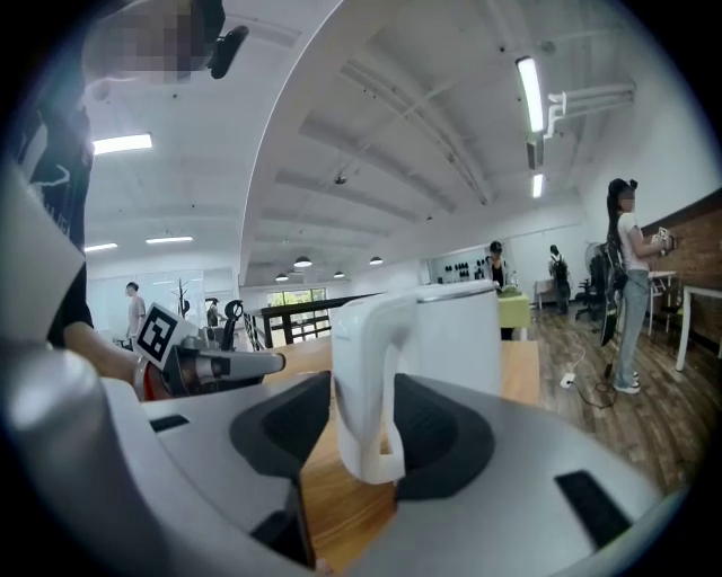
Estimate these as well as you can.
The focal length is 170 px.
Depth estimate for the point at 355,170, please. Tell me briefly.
I'd say 3.42 meters.
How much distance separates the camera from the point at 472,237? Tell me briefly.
Roughly 5.42 meters from the viewpoint.
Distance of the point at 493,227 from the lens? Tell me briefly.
It's roughly 4.75 meters from the lens.
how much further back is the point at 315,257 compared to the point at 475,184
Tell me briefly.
Roughly 3.95 meters farther from the camera.
